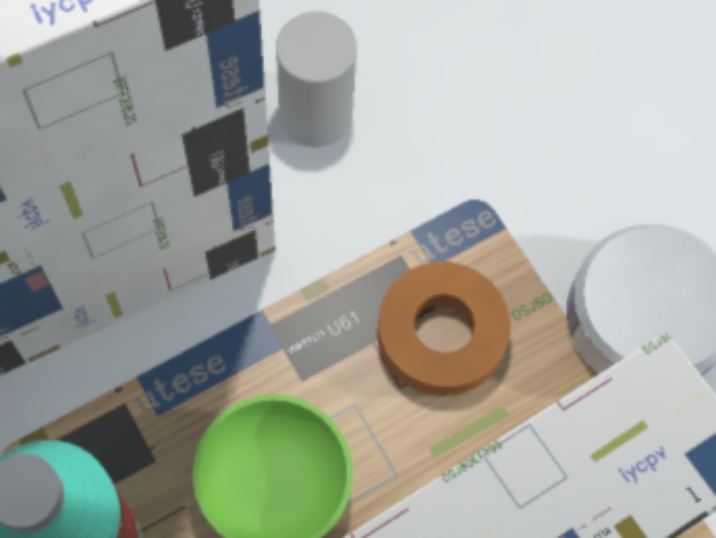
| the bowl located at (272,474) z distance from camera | 706 mm |
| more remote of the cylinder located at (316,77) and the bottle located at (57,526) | the cylinder |
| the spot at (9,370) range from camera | 723 mm |
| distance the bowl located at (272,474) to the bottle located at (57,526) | 162 mm |
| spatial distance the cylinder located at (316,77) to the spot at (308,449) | 193 mm |
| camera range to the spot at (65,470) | 579 mm |
